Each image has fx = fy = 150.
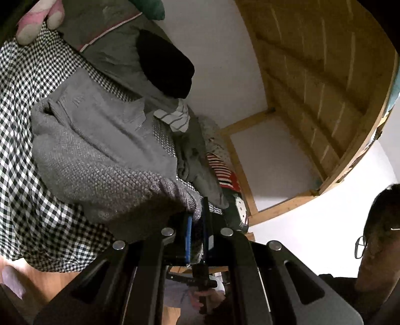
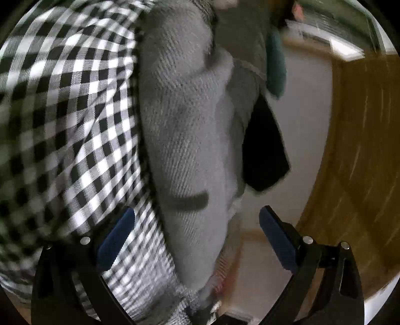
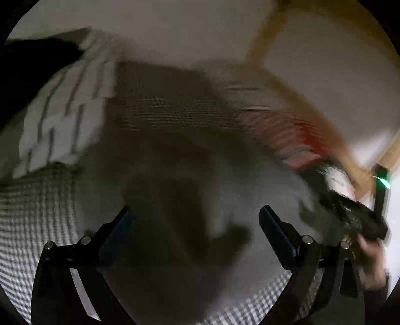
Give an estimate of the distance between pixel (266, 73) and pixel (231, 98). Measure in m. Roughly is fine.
around 0.5 meters
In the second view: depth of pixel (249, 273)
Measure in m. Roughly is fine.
around 1.2 meters
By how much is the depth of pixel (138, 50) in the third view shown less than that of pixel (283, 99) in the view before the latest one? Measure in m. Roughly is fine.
0.4 meters
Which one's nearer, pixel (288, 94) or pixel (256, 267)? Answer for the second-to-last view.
pixel (288, 94)
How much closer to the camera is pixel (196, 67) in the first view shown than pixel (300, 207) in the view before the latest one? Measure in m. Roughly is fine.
0.2 meters
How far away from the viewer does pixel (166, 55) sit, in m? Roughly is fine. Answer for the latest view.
around 0.7 meters
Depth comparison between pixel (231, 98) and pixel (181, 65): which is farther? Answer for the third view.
pixel (181, 65)
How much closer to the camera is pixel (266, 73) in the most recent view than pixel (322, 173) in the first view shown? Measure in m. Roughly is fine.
0.3 meters
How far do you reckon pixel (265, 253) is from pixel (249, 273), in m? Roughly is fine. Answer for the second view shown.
around 0.3 meters
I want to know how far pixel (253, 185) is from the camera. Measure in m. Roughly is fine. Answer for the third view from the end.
around 1.5 meters
